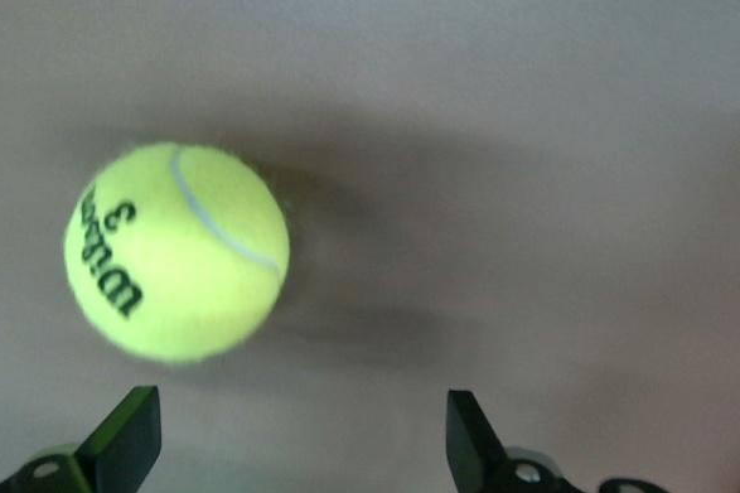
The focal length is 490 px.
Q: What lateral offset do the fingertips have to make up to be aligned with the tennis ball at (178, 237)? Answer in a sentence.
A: It's 0.03 meters to the left.
